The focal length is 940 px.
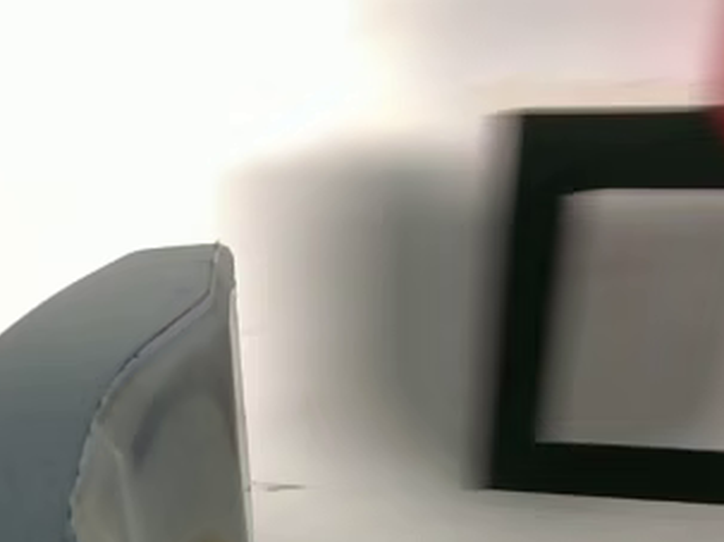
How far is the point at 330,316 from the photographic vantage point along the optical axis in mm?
235

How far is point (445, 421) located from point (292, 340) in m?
0.046

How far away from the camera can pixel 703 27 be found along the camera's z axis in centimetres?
19.6

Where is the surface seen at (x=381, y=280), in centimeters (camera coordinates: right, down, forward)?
(0.4, 0.3, 22.9)

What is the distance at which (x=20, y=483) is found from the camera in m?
0.078

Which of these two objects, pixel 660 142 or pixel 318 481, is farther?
pixel 318 481

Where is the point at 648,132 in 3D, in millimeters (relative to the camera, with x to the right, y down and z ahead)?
(59, -28, 207)

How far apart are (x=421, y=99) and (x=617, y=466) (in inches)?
4.39

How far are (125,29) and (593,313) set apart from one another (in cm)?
12.6

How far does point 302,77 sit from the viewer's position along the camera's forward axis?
206 mm

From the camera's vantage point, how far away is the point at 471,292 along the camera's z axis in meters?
0.228

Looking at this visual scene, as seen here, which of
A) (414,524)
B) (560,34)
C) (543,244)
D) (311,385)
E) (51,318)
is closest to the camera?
(51,318)

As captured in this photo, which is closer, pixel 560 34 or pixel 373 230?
pixel 560 34

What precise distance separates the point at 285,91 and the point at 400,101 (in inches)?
0.98

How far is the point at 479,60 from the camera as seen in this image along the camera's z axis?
0.202 m

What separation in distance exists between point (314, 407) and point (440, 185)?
2.80 inches

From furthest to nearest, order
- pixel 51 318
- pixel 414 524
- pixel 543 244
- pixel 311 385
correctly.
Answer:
pixel 414 524 > pixel 311 385 > pixel 543 244 > pixel 51 318

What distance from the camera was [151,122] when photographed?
0.698 feet

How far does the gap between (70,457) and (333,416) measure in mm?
172

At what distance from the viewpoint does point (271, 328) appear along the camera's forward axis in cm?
23.8

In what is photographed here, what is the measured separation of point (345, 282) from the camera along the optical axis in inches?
9.04

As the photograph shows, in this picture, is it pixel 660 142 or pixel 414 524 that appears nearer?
pixel 660 142

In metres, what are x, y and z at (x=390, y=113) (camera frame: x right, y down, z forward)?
(0.006, -0.034, 0.208)
